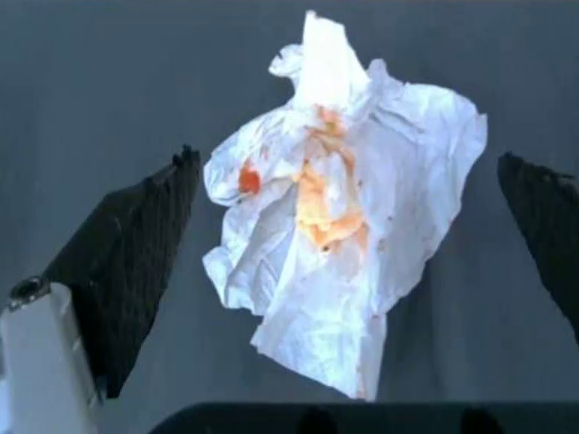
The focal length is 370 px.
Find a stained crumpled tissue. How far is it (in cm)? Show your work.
Position in the image: (343, 210)
Opposite edges: (212, 151), (436, 251)
Span in the image = sqrt((436 - 212)^2 + (251 - 151)^2) = 245 px
Actual span: about 9.1 cm
Depth = focal length * actual span / span in the image = 370 * 9.1 / 245 = 13.7 cm
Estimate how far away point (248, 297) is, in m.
0.126
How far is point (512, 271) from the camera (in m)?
0.149
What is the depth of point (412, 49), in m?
0.178
